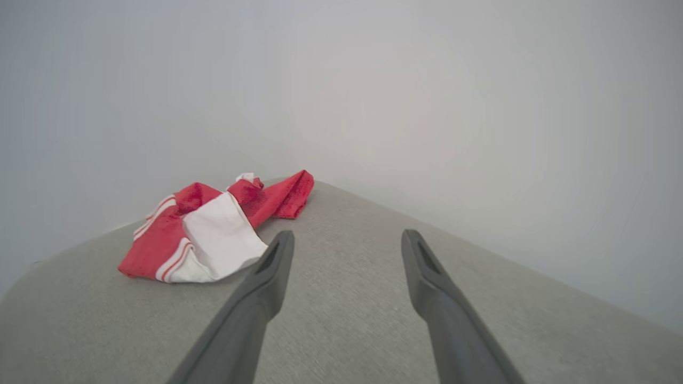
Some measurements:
**What's the depth of the spot at [427, 74] in this frame, in m? No need to be exact.**
0.45

**Which is at a greater distance from the camera, the garment at [208, 234] or the spot at [413, 350]?**
garment at [208, 234]

**Looking at this photo, is the spot at [431, 154] farther from the camera than the spot at [335, 263]?**
Yes.

**Would the spot at [547, 144] be farther from the viewpoint than the spot at [335, 280]?**
Yes.

